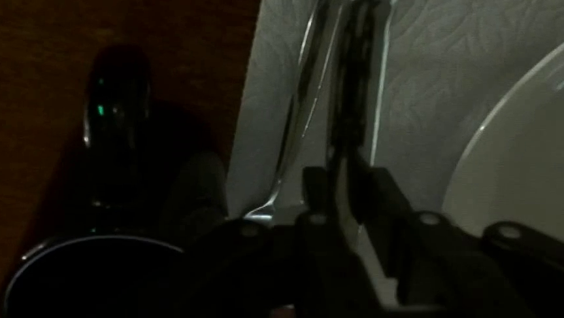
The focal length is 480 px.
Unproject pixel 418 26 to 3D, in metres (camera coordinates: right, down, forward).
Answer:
(0.062, -0.060, 0.222)

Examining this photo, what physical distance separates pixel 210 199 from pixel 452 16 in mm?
137

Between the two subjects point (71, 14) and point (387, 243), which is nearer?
point (387, 243)

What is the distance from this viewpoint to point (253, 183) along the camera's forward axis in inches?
10.12

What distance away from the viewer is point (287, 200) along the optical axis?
0.855 feet

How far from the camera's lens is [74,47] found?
204mm

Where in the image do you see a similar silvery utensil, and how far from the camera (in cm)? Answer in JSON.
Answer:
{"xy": [302, 100], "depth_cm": 23.1}

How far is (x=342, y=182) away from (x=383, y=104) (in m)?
0.071

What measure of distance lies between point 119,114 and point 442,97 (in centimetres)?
16.1

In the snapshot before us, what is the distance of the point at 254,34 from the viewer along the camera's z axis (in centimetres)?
21.2

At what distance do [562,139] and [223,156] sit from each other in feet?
0.590

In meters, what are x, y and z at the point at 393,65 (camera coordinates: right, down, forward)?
(0.052, -0.045, 0.230)

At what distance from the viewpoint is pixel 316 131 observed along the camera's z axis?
9.51 inches

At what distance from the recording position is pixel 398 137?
254mm

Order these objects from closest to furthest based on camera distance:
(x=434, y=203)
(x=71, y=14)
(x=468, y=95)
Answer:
(x=71, y=14) → (x=468, y=95) → (x=434, y=203)

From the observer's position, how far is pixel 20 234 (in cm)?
25.6

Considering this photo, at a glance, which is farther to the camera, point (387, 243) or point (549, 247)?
point (387, 243)

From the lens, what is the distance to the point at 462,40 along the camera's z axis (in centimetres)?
22.8
